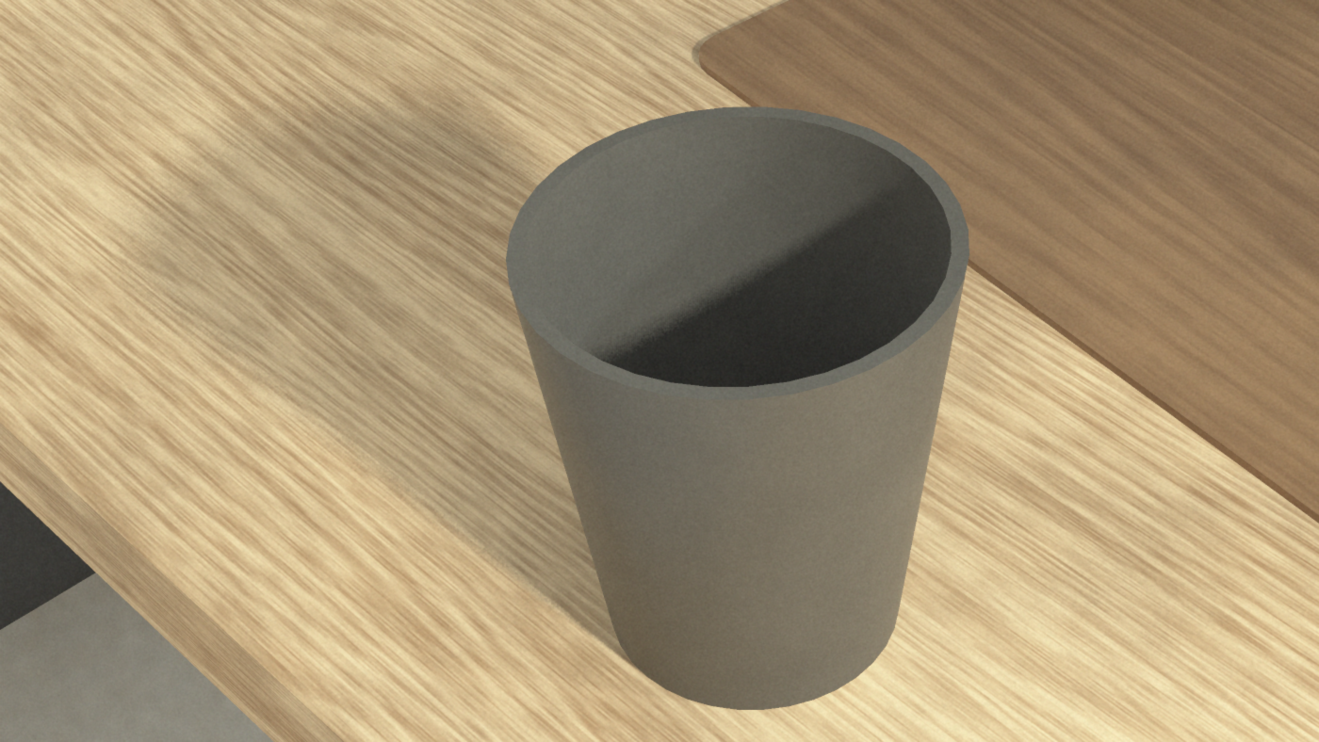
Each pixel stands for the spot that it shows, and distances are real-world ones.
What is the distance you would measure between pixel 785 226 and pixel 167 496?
0.464ft

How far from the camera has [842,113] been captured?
629mm

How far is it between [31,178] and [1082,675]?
0.277 meters

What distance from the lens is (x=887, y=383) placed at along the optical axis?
0.442 meters

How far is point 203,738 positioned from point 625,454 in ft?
4.444

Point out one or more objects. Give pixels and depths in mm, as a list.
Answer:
- cup (743, 289): 508 mm

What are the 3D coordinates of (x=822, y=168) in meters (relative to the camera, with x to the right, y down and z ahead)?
(0.029, -0.036, 0.490)

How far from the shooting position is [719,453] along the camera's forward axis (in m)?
0.443

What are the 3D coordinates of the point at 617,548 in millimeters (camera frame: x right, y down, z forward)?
(-7, 31, 478)

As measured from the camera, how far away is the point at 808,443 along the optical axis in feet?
1.453

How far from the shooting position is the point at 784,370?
51.7cm

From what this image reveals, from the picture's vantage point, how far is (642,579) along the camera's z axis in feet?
1.571

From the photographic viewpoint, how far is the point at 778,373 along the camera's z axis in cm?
51.7

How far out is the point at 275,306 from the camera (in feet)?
1.944

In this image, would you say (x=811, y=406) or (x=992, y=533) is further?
(x=992, y=533)

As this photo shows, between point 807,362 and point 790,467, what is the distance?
0.230 feet

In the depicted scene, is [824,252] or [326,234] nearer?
[824,252]

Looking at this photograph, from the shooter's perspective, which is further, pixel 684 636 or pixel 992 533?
pixel 992 533
